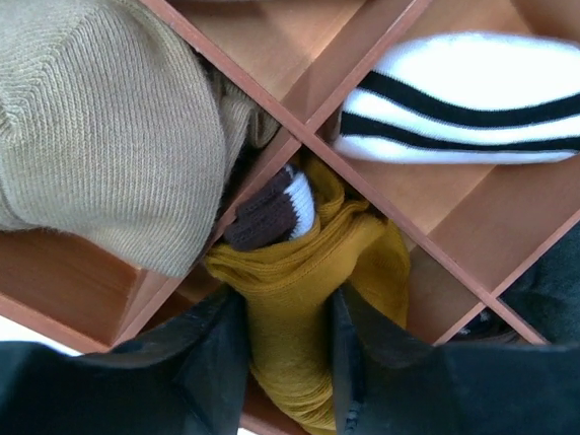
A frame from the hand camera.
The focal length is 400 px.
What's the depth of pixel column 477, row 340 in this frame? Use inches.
Approximately 5.6 in.

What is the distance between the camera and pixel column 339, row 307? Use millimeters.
Its depth is about 103 mm.

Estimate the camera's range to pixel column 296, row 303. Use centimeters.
About 10.9 cm from the camera.

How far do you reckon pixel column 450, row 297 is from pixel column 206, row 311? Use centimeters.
Roughly 8.8 cm in a straight line.

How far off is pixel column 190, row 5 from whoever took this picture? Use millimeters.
It's 121 mm away.

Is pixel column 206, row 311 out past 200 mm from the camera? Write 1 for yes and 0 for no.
0

